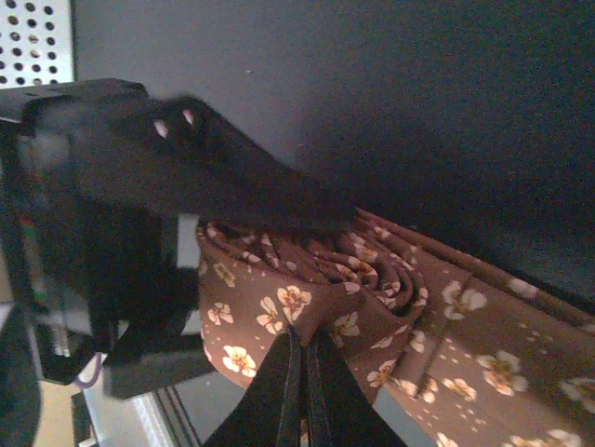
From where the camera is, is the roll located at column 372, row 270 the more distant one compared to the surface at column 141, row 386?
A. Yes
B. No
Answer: B. No
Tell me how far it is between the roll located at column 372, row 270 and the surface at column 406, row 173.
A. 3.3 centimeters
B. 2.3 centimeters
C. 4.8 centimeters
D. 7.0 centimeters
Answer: A. 3.3 centimeters
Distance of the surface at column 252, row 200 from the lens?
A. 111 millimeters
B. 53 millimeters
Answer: A. 111 millimeters
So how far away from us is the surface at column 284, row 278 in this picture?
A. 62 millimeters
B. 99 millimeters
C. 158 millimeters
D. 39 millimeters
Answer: B. 99 millimeters
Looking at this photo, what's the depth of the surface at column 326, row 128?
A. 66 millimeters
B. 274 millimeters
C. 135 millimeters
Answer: C. 135 millimeters
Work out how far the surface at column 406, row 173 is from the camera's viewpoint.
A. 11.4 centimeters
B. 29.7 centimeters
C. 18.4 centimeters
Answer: A. 11.4 centimeters
